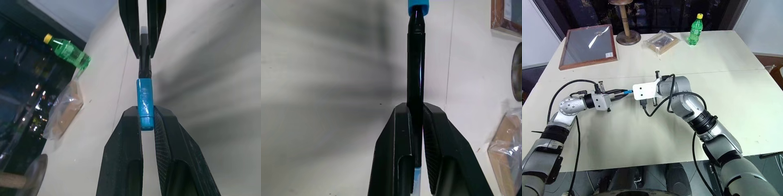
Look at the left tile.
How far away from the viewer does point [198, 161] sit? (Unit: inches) It's about 2.4in away.
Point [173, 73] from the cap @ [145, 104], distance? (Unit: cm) Just about 12.3cm.
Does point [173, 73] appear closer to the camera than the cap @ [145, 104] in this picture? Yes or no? No
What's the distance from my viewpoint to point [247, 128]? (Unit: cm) Depth: 11.9cm.
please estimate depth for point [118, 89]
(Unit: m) Around 0.319m.
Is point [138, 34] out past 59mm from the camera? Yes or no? Yes
